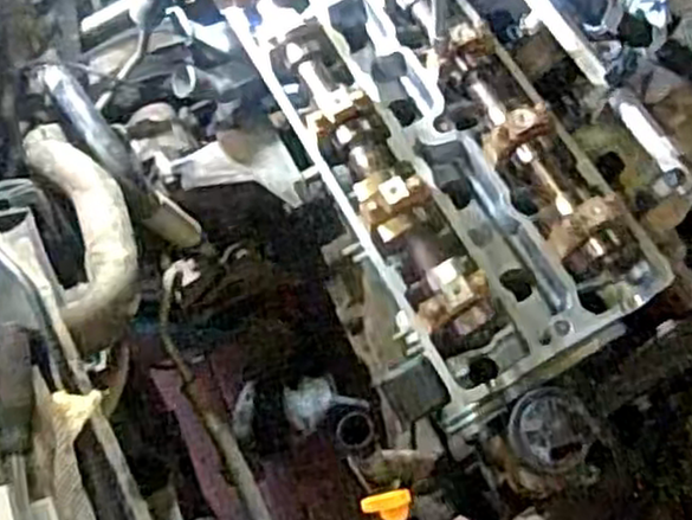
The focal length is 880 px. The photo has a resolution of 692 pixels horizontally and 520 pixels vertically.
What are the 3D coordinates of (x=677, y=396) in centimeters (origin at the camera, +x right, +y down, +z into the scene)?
(27.3, 11.0, 73.7)

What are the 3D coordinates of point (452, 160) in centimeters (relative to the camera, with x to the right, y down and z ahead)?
(8.9, -8.4, 72.8)

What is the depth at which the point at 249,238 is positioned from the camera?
3.249 ft

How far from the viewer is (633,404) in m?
0.733

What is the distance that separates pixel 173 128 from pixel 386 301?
11.93 inches

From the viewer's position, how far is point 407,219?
68.7cm

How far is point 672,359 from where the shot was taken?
73.1 cm

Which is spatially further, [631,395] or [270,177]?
[270,177]

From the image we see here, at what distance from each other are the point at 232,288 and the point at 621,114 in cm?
57.5

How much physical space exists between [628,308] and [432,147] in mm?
199

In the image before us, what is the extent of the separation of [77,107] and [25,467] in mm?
359

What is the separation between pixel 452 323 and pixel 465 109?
0.197 metres

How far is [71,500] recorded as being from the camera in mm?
581

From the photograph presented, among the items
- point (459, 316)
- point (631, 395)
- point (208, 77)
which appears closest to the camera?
point (459, 316)

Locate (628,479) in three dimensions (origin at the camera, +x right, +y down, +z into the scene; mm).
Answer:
(229, 174, 732)

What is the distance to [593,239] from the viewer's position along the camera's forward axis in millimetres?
668

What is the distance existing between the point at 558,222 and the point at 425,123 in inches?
5.84

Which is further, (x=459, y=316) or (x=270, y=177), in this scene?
(x=270, y=177)

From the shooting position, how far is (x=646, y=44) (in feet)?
2.294

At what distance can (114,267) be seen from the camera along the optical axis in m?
0.722

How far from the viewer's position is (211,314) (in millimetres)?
1129

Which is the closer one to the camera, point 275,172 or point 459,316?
point 459,316

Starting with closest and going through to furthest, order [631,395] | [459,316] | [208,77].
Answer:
[459,316]
[631,395]
[208,77]
